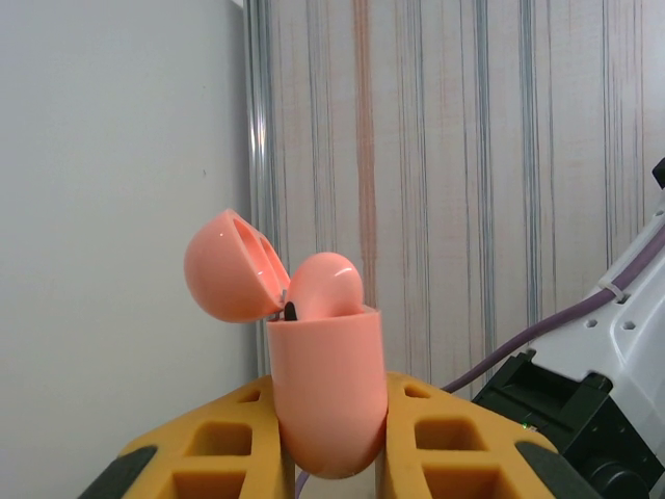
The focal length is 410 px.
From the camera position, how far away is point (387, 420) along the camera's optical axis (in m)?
0.077

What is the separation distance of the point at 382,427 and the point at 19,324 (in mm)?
649

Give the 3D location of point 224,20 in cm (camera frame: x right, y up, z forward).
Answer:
(-23.3, 51.0, 90.5)

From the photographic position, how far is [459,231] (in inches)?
29.05

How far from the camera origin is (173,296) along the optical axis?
780 mm

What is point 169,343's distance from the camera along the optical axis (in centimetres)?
77.6

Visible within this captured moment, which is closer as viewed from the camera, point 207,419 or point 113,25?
point 207,419

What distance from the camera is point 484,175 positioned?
28.12 inches

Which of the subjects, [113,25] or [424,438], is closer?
[424,438]

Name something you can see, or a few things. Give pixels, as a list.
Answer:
- purple cable (540,333)

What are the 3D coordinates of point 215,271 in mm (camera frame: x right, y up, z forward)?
(-21, -5, 75)

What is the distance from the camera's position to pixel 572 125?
65.0 centimetres

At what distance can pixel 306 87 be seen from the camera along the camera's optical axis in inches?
34.41

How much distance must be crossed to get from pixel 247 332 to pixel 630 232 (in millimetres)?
785

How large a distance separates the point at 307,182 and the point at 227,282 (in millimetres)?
821

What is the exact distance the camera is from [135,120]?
70.6cm

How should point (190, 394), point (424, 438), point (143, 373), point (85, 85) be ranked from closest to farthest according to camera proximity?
point (424, 438) → point (85, 85) → point (143, 373) → point (190, 394)

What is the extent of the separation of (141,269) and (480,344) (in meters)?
0.621
